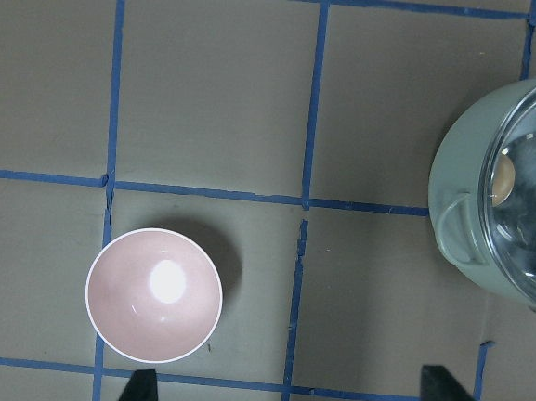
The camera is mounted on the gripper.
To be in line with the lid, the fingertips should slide 27 centimetres right.
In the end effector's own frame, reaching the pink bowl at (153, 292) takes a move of 14 centimetres left, 7 centimetres down and 36 centimetres forward.
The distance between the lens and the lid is 48 centimetres.
